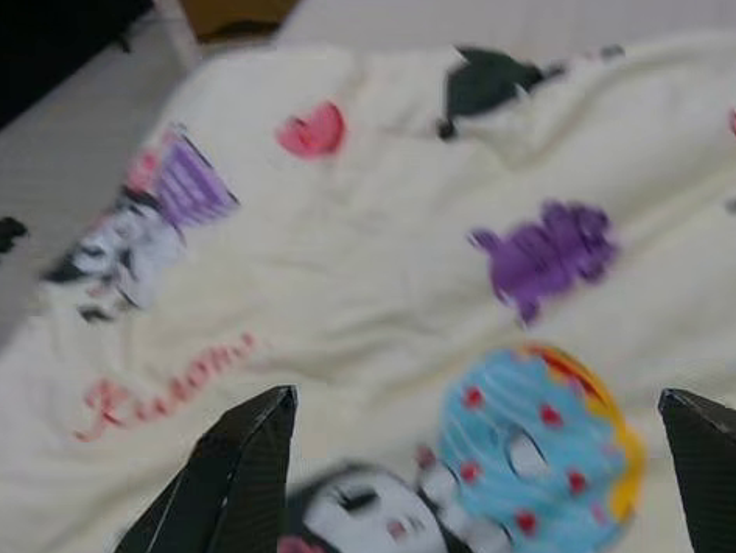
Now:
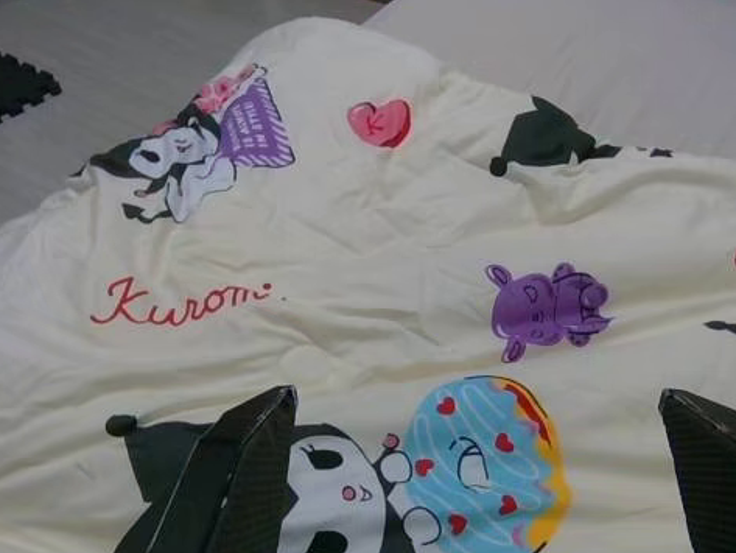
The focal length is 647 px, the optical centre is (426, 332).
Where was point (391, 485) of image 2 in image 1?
[440, 504]
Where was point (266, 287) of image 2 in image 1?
[246, 339]
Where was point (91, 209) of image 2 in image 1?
[49, 326]
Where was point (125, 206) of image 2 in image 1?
[82, 310]
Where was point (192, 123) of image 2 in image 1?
[127, 205]
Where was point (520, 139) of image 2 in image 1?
[460, 94]
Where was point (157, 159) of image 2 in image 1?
[102, 252]
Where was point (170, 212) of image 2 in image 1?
[129, 300]
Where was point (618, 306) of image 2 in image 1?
[622, 224]
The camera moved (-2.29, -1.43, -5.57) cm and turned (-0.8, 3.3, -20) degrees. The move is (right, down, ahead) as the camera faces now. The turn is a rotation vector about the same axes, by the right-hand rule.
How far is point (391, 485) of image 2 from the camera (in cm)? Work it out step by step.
In image 1: (440, 504)
Lens distortion: small
Without the rotation = (440, 504) rotated by (0.8, -3.3, 20) degrees = (345, 483)
Parallax in x = 345 - 391 = -46 px
Pixels from centre = 345 - 426 = -81 px
Depth = (focal length * move right - pixels from centre * move ahead) / parallax = (647 * (-2.29) - (-81) * (-5.57)) / (-46) = (-1481.63 - 451.17) / (-46) = -1932.8 / (-46) = 42.0 cm
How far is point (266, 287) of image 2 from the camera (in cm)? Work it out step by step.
In image 1: (246, 339)
Lens distortion: small
Without the rotation = (246, 339) rotated by (0.8, -3.3, 20) degrees = (216, 261)
Parallax in x = 216 - 266 = -50 px
Pixels from centre = 216 - 426 = -210 px
Depth = (focal length * move right - pixels from centre * move ahead) / parallax = (647 * (-2.29) - (-210) * (-5.57)) / (-50) = (-1481.63 - 1169.7) / (-50) = -2651.33 / (-50) = 53.0 cm
